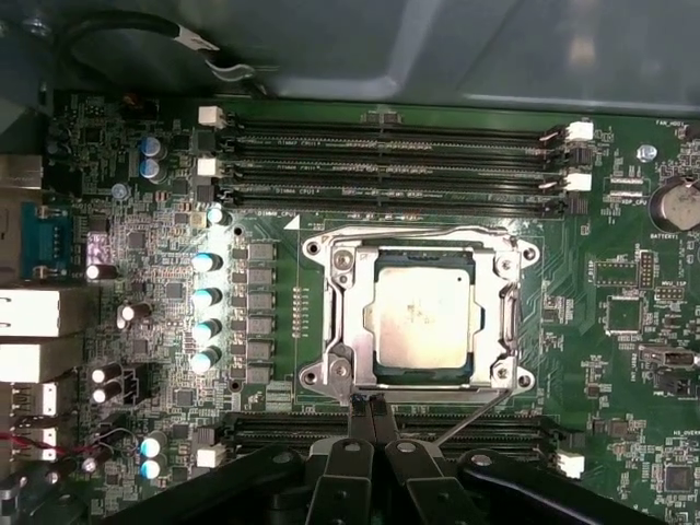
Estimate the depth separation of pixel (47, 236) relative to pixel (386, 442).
2.1in
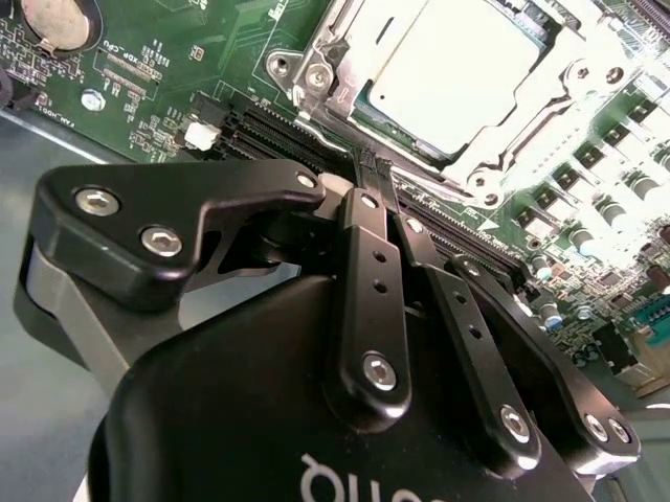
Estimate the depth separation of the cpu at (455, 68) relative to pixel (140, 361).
2.7in
